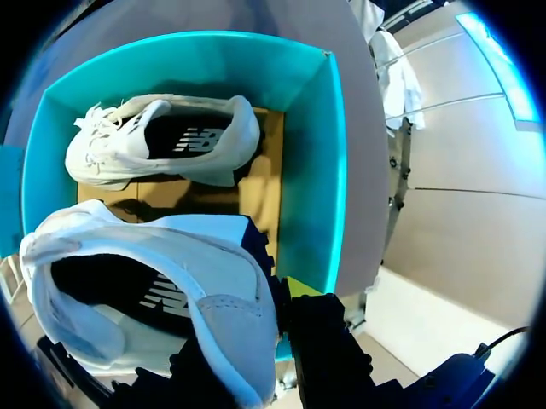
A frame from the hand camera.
- Say the depth of the surface at (246, 72). (Unit: meters)
- Estimated at 0.151m.
- Say the depth of the surface at (272, 217). (Unit: meters)
- Estimated at 0.256m.
- Say the depth of the surface at (256, 135). (Unit: meters)
- Estimated at 0.149m.
